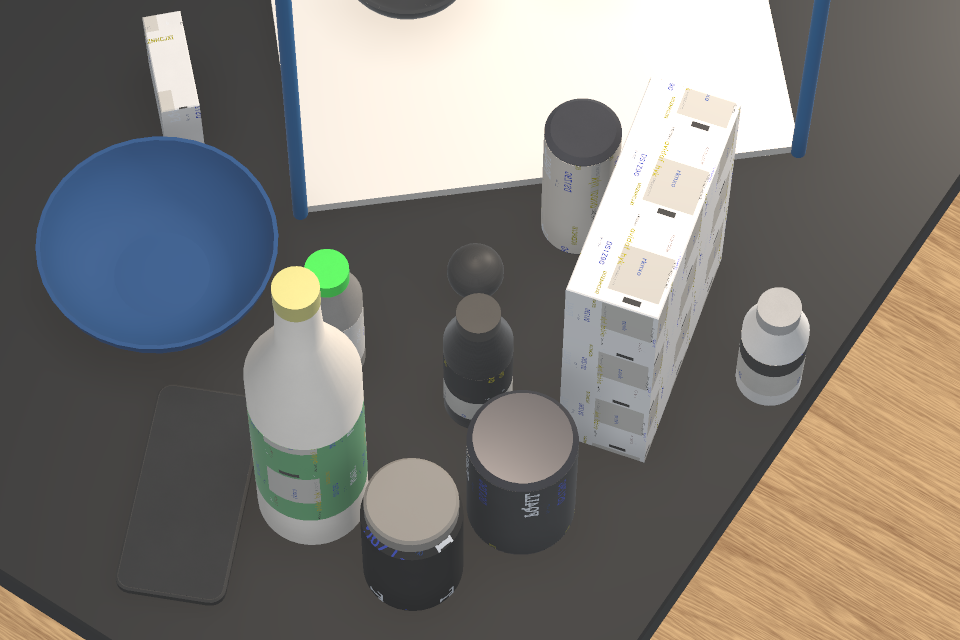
Determine whether the box seen at [173, 76] is located at a distance greater than 170 cm from the camera. Write 1 for yes and 0 for no. -> 1
Between pixel [846, 211] and the bottle seen at [773, 348], what's the distance? -> roughly 18 cm
please estimate depth for the bottle seen at [773, 348] -> roughly 249 cm
Estimate how far from the lens the bowl seen at [157, 244] is. -> roughly 261 cm
distance from camera to the jar seen at [412, 534]? -> roughly 240 cm
How far is the bowl seen at [157, 244] to the box seen at [173, 76]? -> roughly 12 cm
Work out how far pixel [455, 545] is from the camera's viewpoint. -> roughly 243 cm
